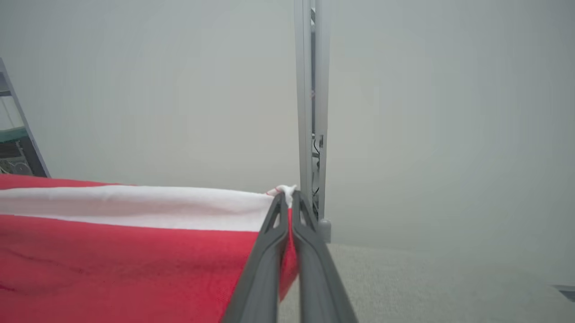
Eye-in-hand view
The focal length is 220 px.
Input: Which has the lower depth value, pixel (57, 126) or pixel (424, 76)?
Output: Pixel (424, 76)
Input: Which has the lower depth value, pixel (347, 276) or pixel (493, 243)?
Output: Pixel (347, 276)
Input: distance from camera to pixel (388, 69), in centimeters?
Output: About 51.2 centimetres
